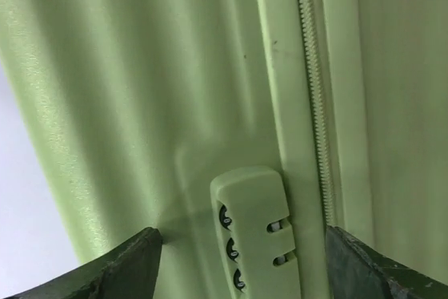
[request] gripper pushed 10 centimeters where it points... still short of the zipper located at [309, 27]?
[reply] No
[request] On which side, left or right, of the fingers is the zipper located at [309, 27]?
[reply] right
